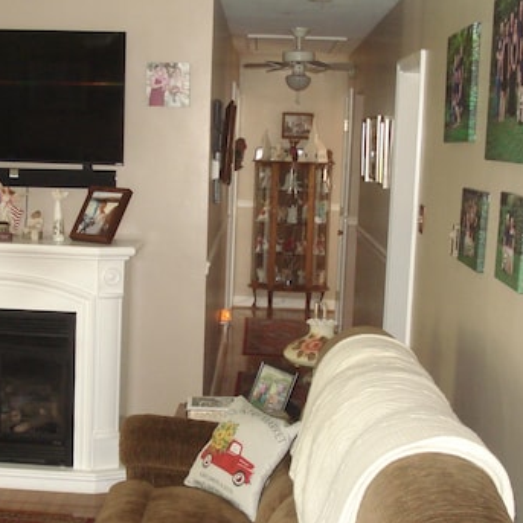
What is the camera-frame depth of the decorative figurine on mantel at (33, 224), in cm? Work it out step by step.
Opposite edges: (36, 209), (34, 242)
Real span across the line of sight ≈ 15.9 cm
Span in the image = √((36 - 34)² + (242 - 209)²) = 33 px
Focal length ≈ 980 px
Depth = focal length × real span / span in the image = 980 × 15.9 / 33 = 472.2 cm
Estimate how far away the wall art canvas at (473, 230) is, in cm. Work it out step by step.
Opposite edges: (475, 189), (469, 268)
Real span across the line of sight ≈ 28.5 cm
Span in the image = √((475 - 469)² + (268 - 189)²) = 79 px
Depth = focal length × real span / span in the image = 980 × 28.5 / 79 = 353.5 cm
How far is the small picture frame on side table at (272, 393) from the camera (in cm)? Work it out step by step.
Opposite edges: (281, 368), (264, 413)
Real span across the line of sight ≈ 18.1 cm
Span in the image = √((281 - 264)² + (413 - 368)²) = 48 px
Depth = focal length × real span / span in the image = 980 × 18.1 / 48 = 369.5 cm
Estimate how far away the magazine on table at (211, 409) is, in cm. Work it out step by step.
Opposite edges: (186, 406), (231, 406)
Real span across the line of sight ≈ 18.3 cm
Span in the image = 231 - 186 = 45 px
Depth = focal length × real span / span in the image = 980 × 18.3 / 45 = 398.5 cm
